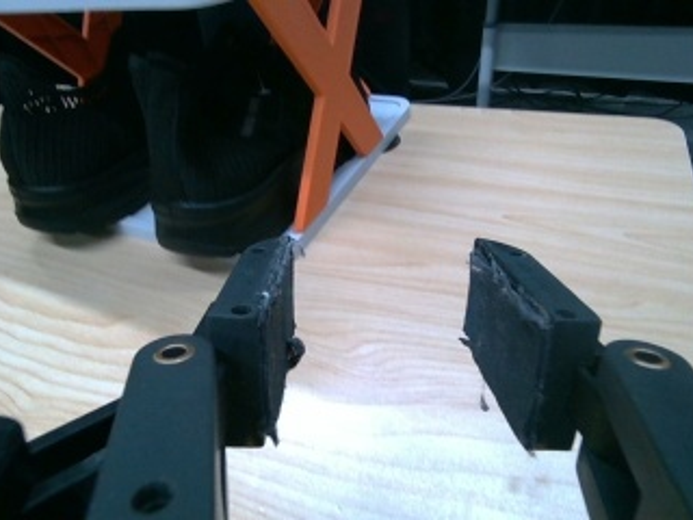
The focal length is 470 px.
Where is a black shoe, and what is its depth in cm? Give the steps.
Location: (72, 128)
Edge pixels: (71, 88), (75, 230)
Span in the image = sqrt((75 - 71)^2 + (230 - 88)^2) = 142 px
Physical span: about 9.9 cm
Depth = focal length * physical span / span in the image = 470 * 9.9 / 142 = 32.8 cm
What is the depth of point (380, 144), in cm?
40.7
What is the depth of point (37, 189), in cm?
32.3
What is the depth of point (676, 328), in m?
0.242
